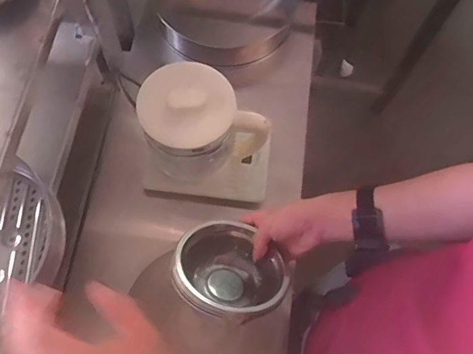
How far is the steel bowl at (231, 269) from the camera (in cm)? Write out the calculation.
Edge pixels: (171, 276), (290, 276)
Actual size ≈ 16.1 cm
Size in pixels = 290 − 171 = 119 px
Focal length ≈ 430 px
Depth = focal length × actual size ÷ size in pixels = 430 × 16.1 ÷ 119 = 58.2 cm
